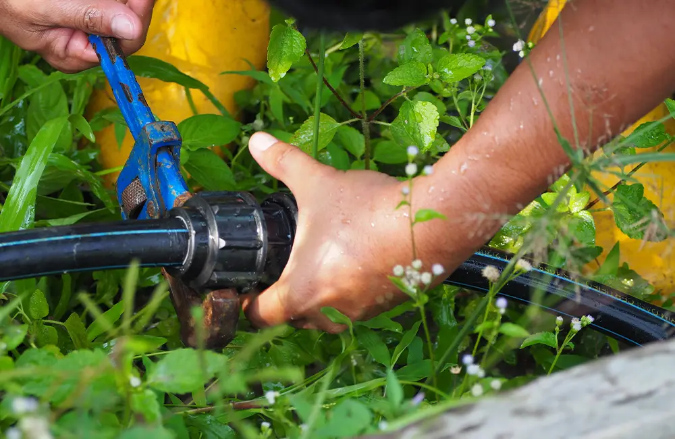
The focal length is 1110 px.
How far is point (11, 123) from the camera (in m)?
0.948
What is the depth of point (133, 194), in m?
0.774
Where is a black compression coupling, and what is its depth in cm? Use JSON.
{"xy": [236, 239], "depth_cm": 68.0}
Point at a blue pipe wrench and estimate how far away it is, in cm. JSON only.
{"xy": [162, 192], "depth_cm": 74.9}
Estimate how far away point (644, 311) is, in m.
0.793
